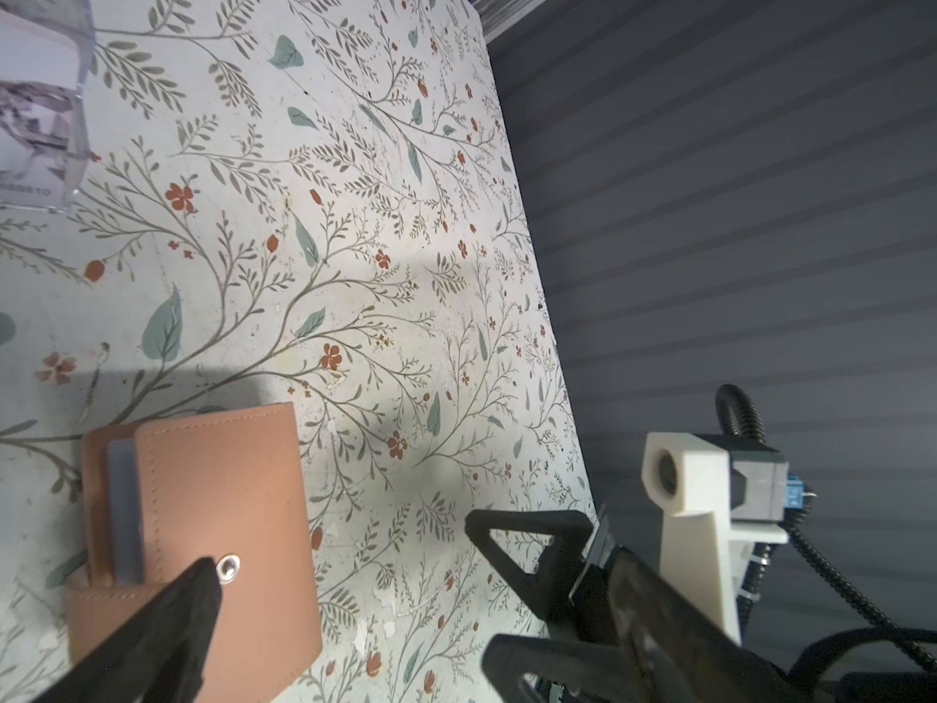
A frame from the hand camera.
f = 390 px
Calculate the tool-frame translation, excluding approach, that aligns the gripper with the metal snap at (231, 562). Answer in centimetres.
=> Move 6.6 cm left and 4.3 cm down.
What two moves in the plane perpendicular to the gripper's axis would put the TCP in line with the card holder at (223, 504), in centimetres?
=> It's 7.0 cm left and 2.6 cm down.
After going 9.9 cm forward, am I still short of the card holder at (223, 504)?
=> No
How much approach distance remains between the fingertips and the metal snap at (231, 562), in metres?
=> 0.037 m more.
